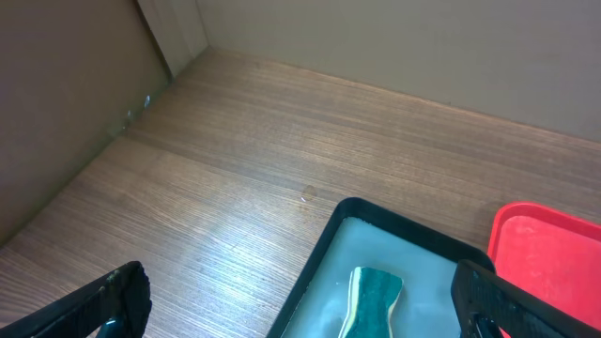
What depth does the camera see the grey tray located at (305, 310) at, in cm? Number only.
35.1
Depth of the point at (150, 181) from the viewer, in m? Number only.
0.473
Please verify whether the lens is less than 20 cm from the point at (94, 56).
no
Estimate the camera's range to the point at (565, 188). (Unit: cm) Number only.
42.3
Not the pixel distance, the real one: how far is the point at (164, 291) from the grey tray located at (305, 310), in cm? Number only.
17.6
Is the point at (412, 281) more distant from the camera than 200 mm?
yes
